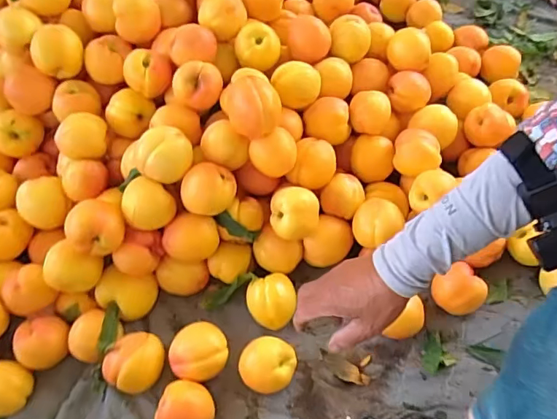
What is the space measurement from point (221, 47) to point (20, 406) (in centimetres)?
51.8

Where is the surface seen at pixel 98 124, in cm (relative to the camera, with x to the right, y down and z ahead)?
(-23.9, -11.3, 64.1)

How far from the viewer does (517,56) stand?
0.803 metres

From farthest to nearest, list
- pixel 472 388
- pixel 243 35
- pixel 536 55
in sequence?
1. pixel 536 55
2. pixel 243 35
3. pixel 472 388

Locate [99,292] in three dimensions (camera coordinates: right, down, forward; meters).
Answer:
(-0.228, 0.106, 0.614)

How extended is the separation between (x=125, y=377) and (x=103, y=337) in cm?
6.0

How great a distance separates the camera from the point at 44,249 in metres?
0.657

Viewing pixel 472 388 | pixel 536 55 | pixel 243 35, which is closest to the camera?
pixel 472 388

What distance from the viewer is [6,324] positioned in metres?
0.600

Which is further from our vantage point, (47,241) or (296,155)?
(47,241)

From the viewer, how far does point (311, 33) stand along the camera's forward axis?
2.132 ft

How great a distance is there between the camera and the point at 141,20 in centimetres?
63.7

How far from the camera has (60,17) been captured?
690mm

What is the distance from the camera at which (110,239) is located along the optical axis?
0.569 metres

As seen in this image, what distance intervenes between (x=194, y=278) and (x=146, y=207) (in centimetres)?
11.7

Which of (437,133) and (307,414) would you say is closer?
(307,414)

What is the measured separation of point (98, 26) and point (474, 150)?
565mm

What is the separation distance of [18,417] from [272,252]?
36.2 cm

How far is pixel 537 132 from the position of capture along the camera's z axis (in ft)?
1.146

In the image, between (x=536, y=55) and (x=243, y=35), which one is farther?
(x=536, y=55)

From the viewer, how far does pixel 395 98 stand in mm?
683

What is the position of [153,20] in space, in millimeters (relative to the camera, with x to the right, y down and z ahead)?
(-169, -254, 650)

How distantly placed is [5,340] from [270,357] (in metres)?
0.346
